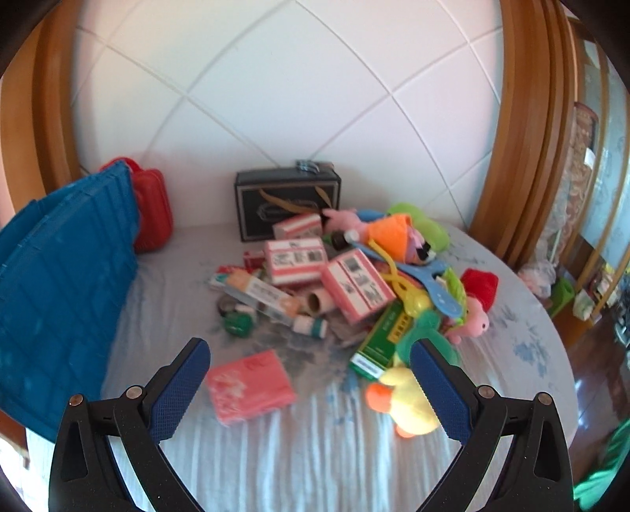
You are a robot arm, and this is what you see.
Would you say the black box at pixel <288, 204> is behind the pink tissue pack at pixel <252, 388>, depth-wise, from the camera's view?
yes
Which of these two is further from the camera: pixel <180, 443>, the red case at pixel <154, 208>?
the red case at pixel <154, 208>
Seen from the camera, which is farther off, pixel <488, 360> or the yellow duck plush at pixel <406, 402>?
pixel <488, 360>
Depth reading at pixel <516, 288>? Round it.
roughly 55cm
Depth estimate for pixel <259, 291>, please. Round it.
roughly 44cm
